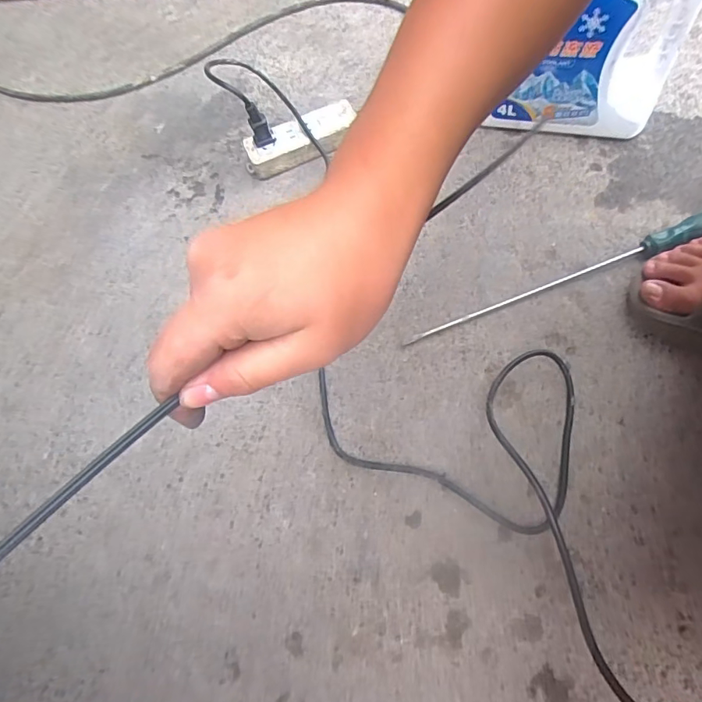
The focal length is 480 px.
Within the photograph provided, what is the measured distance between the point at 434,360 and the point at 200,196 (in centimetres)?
38.0

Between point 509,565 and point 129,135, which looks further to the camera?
point 129,135

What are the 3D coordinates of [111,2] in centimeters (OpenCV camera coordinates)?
(-40.1, -58.9, 80.9)

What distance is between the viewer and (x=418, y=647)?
418 mm

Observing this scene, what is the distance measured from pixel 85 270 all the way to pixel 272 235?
1.681 ft

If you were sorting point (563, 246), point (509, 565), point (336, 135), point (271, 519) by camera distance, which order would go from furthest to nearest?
point (336, 135), point (563, 246), point (271, 519), point (509, 565)

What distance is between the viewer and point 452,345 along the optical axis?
0.510m

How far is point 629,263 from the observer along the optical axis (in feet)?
1.681

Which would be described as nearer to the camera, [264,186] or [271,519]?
[271,519]

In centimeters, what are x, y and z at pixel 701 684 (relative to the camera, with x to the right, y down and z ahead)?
(28.0, 26.4, 37.7)

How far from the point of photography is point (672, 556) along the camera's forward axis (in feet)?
1.336

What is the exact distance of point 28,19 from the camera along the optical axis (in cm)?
81.8

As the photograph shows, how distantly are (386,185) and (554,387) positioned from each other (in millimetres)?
346

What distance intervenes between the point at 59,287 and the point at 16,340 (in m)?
0.075

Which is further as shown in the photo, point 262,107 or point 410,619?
point 262,107

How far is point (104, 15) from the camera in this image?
0.803m

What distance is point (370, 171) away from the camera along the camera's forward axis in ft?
0.687

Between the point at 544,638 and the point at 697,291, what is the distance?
13.94 inches

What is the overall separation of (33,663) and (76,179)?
553 mm

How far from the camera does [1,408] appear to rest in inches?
21.91

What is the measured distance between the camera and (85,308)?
1.953ft

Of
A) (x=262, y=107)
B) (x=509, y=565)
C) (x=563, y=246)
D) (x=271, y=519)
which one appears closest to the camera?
(x=509, y=565)

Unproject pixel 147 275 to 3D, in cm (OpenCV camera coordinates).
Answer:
(-24.1, -9.3, 60.0)
